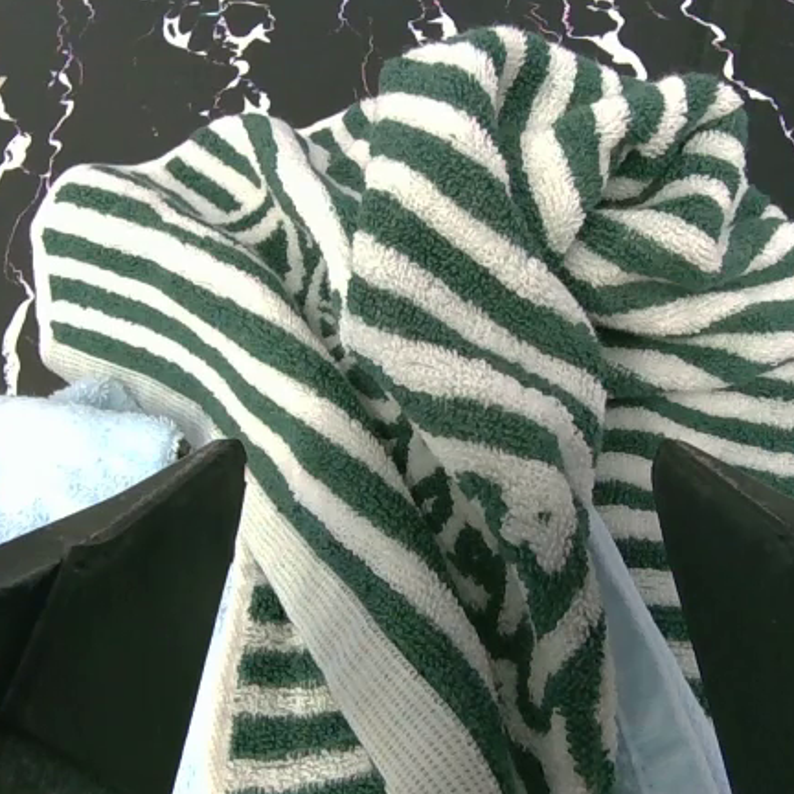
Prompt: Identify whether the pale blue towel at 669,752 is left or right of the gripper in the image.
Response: right

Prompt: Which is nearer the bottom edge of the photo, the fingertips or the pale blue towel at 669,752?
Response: the pale blue towel at 669,752

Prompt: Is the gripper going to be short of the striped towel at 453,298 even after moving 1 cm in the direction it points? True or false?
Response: true

